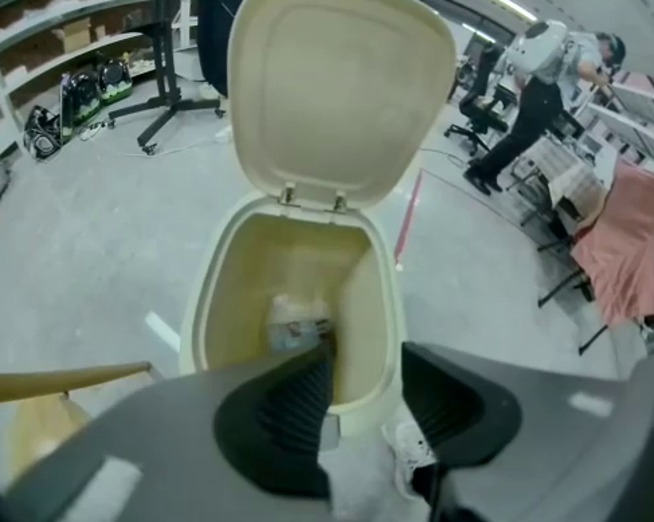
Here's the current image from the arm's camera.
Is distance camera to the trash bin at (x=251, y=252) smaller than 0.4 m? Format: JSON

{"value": true}

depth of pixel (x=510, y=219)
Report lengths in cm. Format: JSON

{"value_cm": 111.3}

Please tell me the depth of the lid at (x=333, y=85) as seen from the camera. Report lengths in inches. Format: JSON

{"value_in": 5.2}

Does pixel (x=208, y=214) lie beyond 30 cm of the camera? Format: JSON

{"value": true}

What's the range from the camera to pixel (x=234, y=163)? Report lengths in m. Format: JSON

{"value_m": 0.874}

